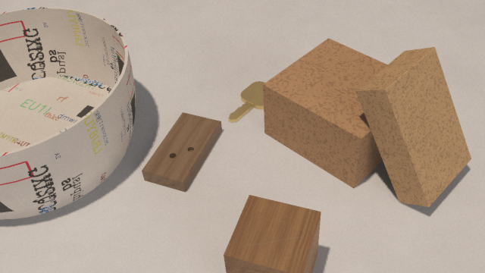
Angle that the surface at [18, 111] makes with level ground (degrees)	0°
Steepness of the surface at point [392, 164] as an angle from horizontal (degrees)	90°
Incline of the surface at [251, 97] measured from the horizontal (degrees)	0°
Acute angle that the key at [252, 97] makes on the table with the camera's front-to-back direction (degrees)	43°
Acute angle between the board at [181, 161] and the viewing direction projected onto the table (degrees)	25°
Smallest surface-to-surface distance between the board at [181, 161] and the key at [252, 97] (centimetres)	1.1 cm
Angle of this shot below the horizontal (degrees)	44°
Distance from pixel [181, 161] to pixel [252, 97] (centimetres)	8.9 cm
